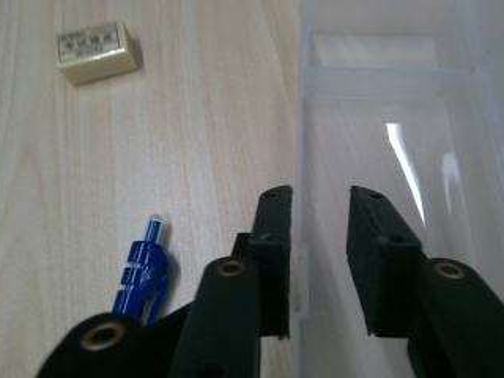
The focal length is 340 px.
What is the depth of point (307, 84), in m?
0.162
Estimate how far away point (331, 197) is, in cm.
13.9
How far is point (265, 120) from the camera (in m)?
0.154
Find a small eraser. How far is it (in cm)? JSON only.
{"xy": [95, 49], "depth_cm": 15.6}
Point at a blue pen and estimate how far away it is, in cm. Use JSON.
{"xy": [148, 271], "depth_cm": 11.9}
